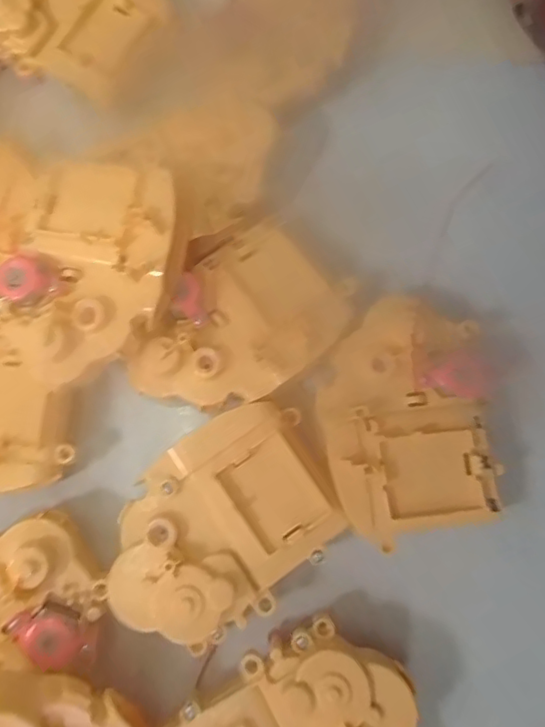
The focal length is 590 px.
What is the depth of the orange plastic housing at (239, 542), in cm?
25.4
